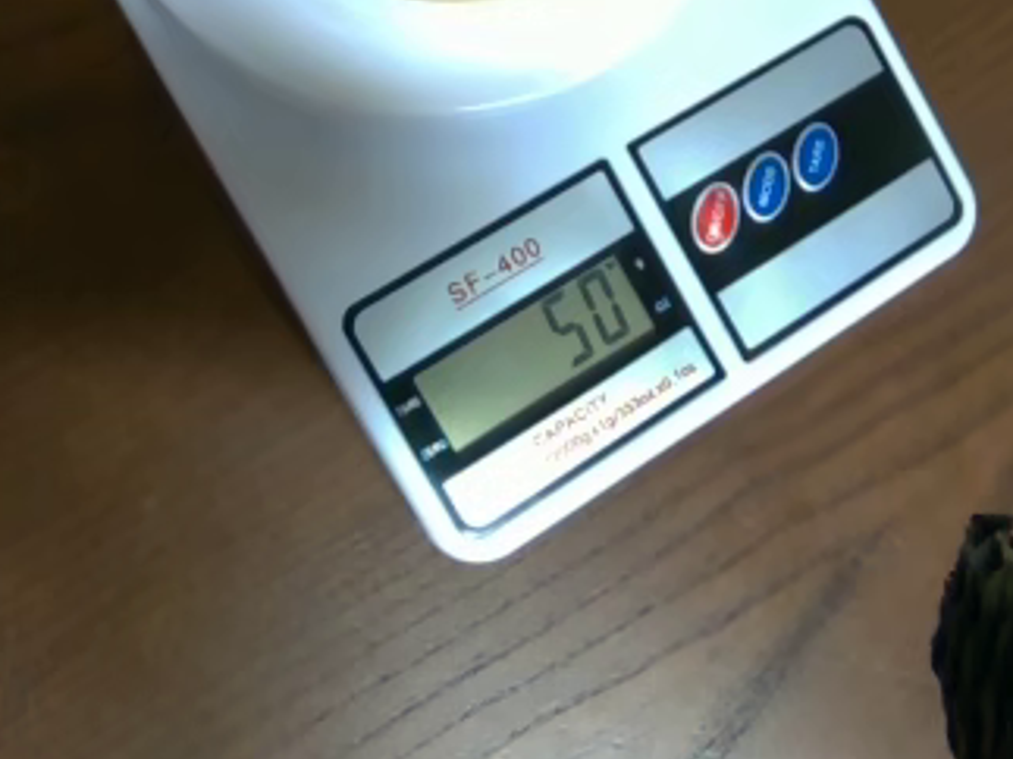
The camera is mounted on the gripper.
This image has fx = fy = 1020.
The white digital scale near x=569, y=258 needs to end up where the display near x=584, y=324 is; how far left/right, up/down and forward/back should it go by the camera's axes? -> right by 0.3 centimetres, down by 1.4 centimetres, back by 0.0 centimetres
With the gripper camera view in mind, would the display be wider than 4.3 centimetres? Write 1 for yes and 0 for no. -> 0
